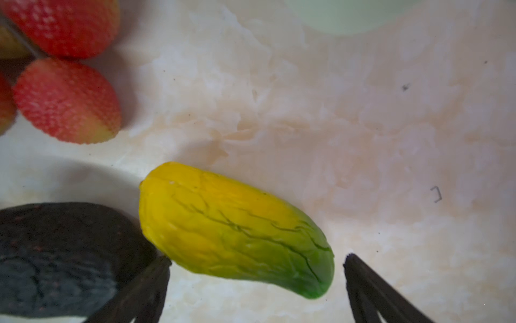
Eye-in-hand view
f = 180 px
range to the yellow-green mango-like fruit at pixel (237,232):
0.09 m
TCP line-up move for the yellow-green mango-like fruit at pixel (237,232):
0.01 m to the left and 0.02 m up
